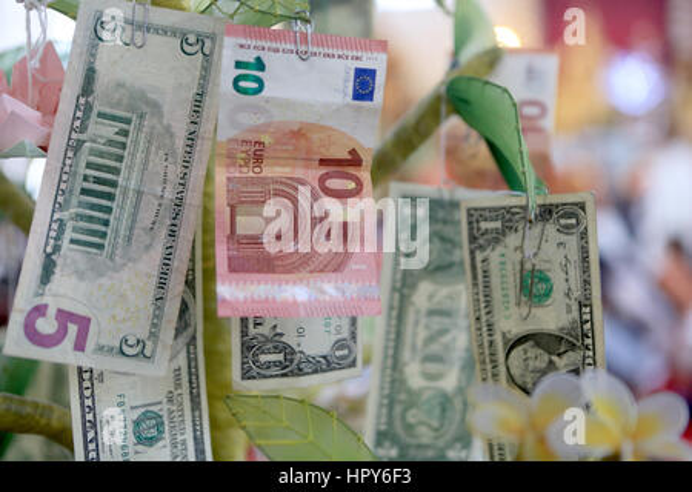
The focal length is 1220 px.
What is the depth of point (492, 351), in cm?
54.3
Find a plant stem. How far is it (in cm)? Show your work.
Position in the image: (425, 119)
Edges: (372, 185), (492, 48)
Span in the image = sqrt((492 - 372)^2 + (185 - 48)^2) = 182 px
True span ≈ 8.9 cm
Distance = focal length * true span / span in the image = 1220 * 8.9 / 182 = 59.7 cm
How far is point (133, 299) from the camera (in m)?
0.512
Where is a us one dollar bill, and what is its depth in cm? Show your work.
Position in the image: (425, 343)
Edges: (415, 457), (434, 189)
Span in the image = sqrt((434 - 415)^2 + (457 - 189)^2) = 269 px
True span ≈ 14.1 cm
Distance = focal length * true span / span in the image = 1220 * 14.1 / 269 = 63.9 cm
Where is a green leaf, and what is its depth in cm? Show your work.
Position in the image: (296, 429)
Edges: (228, 406), (374, 455)
Span in the image = sqrt((374 - 228)^2 + (455 - 406)^2) = 154 px
True span ≈ 6.5 cm
Distance = focal length * true span / span in the image = 1220 * 6.5 / 154 = 51.5 cm
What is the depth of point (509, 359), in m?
0.542
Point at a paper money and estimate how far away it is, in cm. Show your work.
Position in the image: (296, 172)
Edges: (289, 314), (292, 34)
Span in the image = sqrt((292 - 289)^2 + (314 - 34)^2) = 280 px
True span ≈ 11.6 cm
Distance = focal length * true span / span in the image = 1220 * 11.6 / 280 = 50.5 cm
